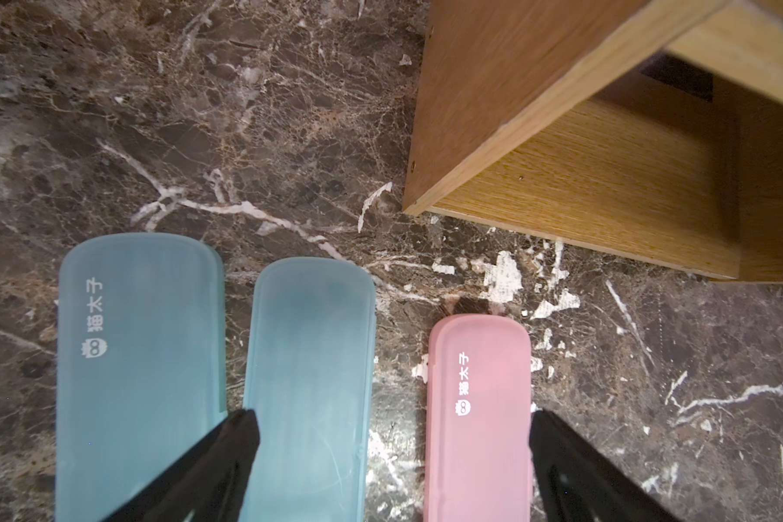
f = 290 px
If the hand keeps moving straight where it points, how far until the fingertips are level with the teal case @ (139, 359)? Reply in plain English.
Answer: Ignoring sideways offset, the teal case @ (139, 359) is ahead of the fingertips along the tool axis by 2.2 in.
How far does the teal case @ (139, 359) sit to either side of the jaws? Reply in plain English.
Answer: The lateral move that lines the hand up with the teal case @ (139, 359) is 5.3 in left.
Is the pink case @ (478, 468) within a radius of 2.6 in around the gripper fingertips?
Answer: No
